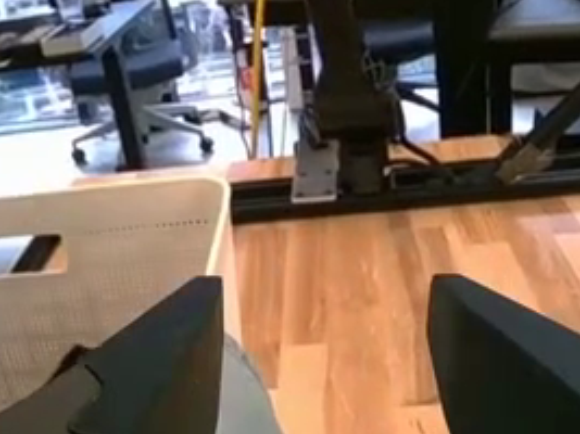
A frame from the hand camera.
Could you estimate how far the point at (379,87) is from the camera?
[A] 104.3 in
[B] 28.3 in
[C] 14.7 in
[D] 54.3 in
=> B
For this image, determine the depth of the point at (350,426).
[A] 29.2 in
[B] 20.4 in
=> B
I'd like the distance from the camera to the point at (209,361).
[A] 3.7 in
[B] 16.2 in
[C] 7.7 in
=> A
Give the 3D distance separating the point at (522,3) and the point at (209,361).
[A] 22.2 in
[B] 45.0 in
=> B
